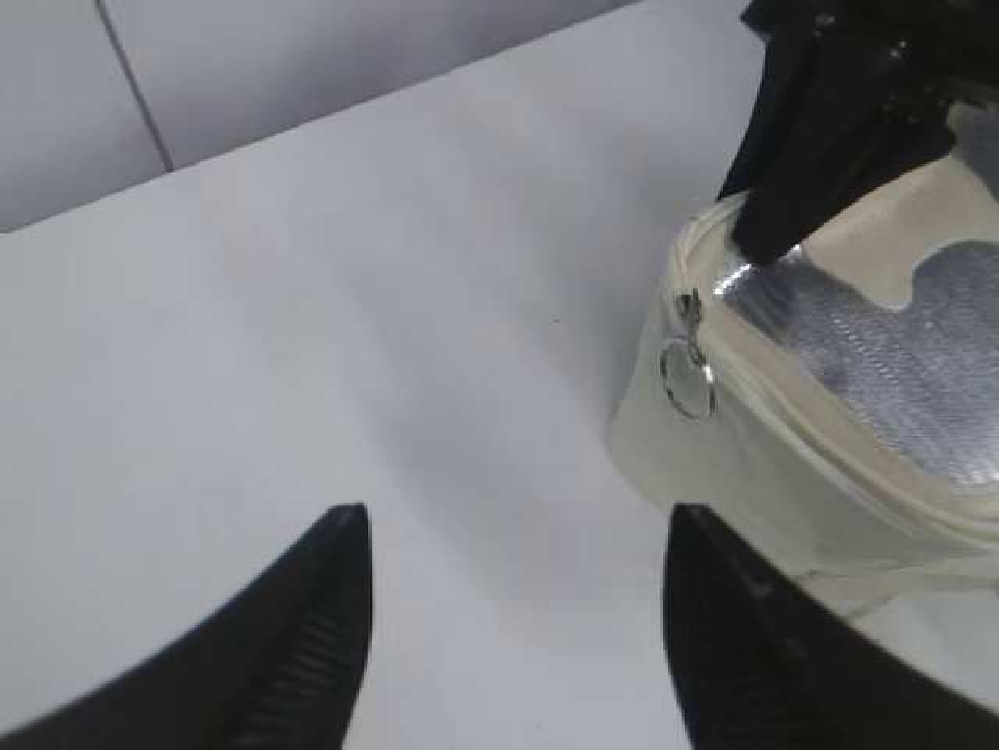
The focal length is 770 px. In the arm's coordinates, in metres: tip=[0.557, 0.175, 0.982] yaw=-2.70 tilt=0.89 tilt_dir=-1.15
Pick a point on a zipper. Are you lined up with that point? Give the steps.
Zipper: at (686, 375)
Going straight down, the gripper lands at: (492, 700)
Error right in the image ≈ 0.060 m
Error up in the image ≈ 0.089 m
Image right, in the arm's axes = (cos(yaw), sin(yaw)) = (cos(-2.70), sin(-2.70)) = (-0.904, -0.427)
Image up, in the arm's axes = (-sin(yaw), cos(yaw)) = (0.427, -0.904)
Move = error right × image right + error up × image up = 0.060 × (-0.904, -0.427) + 0.089 × (0.427, -0.904) = (-0.016, -0.106) m
New position = tip + move = (0.557, 0.175) + (-0.016, -0.106) = (0.541, 0.069) m
Distance to move = √((-0.016)² + (-0.106)²) = 0.107 m
Lined up (within 0.02 m)? 0.107 ≥ 0.02, so no
